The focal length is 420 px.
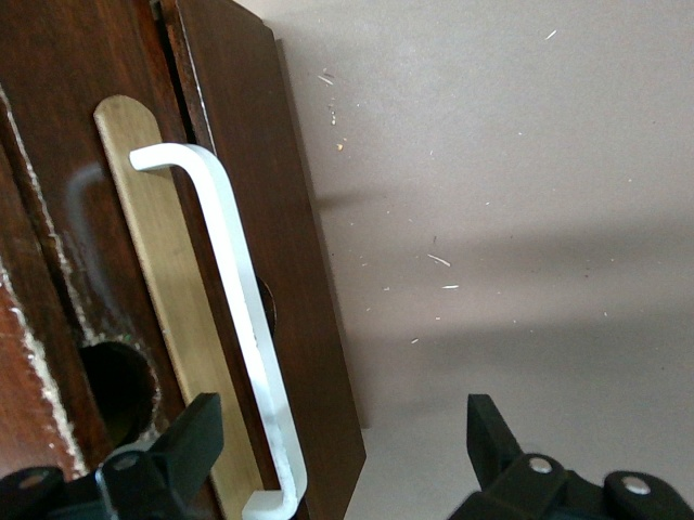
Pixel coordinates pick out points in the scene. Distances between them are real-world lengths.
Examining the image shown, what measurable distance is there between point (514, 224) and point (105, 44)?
0.236 meters

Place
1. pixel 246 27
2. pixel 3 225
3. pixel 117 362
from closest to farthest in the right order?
pixel 3 225 < pixel 117 362 < pixel 246 27

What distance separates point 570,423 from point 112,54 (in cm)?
34.1

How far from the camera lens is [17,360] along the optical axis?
12.3 centimetres

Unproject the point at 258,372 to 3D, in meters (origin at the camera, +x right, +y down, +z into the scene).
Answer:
(-0.036, 0.042, 0.165)

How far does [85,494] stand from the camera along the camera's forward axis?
0.104 metres

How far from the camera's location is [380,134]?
0.281m

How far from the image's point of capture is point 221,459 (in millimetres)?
178

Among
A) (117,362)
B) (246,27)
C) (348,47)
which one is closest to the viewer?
(117,362)

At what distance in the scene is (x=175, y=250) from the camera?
0.171 meters

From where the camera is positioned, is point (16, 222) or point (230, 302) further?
point (230, 302)

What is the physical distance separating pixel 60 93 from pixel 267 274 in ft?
0.396

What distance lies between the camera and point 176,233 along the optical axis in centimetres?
17.3

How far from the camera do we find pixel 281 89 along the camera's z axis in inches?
10.86

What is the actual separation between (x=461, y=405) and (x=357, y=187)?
0.180m

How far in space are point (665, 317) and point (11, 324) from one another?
0.327 m

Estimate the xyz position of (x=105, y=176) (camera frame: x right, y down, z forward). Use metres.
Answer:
(-0.086, -0.031, 0.146)

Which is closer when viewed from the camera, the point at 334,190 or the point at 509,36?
the point at 509,36

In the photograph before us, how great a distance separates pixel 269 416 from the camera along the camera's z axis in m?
0.169

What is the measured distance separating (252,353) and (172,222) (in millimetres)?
63

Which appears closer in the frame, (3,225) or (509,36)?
(3,225)

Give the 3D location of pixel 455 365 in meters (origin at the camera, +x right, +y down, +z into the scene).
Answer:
(0.078, 0.074, 0.309)

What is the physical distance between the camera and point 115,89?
155 mm
